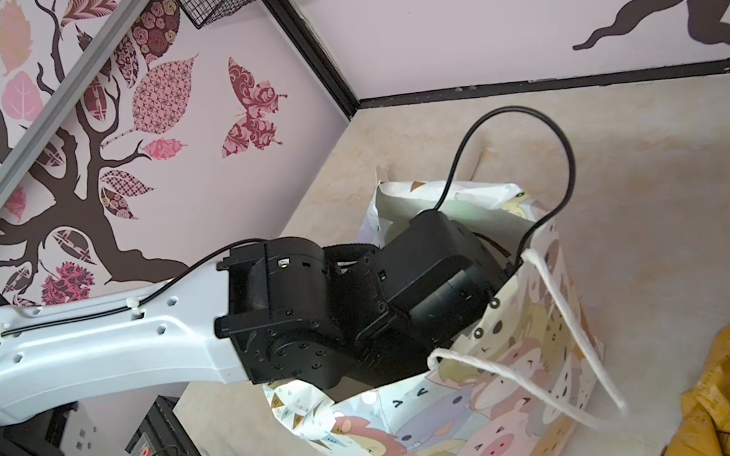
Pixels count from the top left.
Prompt: Please tell me the depth of the point at (21, 88) as seen from the camera.
Response: 55.4 cm.

Prompt: Which is closest to the camera between the point at (444, 2) and the point at (616, 273)?
Response: The point at (616, 273).

Prompt: Say the depth of the point at (398, 52).
Response: 82.0 cm.

Prompt: Kindly provide the distance between the point at (280, 375) and the point at (444, 2).
Response: 62.8 cm.

Prompt: So how far away from us is the point at (8, 111) in this picture?
Response: 54.5 cm.

Prompt: how far is the point at (616, 273) from the point at (21, 88) in real life
Response: 80.6 cm.

